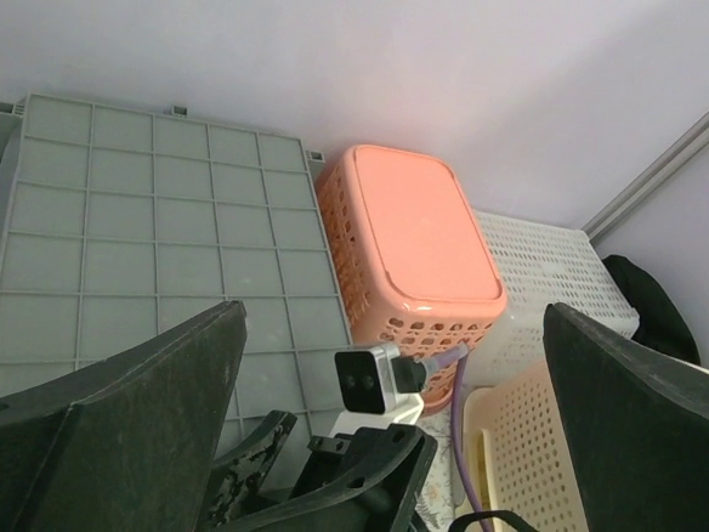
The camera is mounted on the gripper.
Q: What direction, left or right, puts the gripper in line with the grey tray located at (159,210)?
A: left
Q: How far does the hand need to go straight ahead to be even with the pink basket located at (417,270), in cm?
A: 22.9
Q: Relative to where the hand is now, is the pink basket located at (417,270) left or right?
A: right
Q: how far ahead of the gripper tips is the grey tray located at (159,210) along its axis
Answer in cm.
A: 22.2
